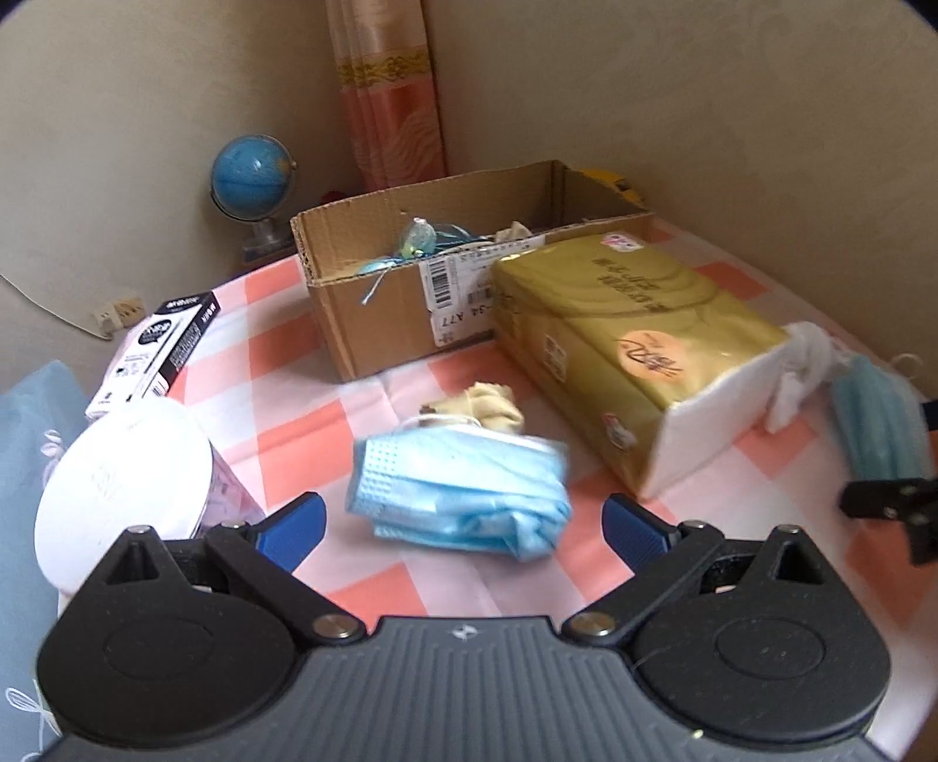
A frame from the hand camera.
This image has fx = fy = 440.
Operator: If a laser dot intended for the blue face mask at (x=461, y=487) fell on the white-lidded jar, would the dot be off to the right or left of where it should be?
Robot: Left
Operator: In standard pixel coordinates, does the blue face mask have a larger x-coordinate than the white-lidded jar?
Robot: Yes
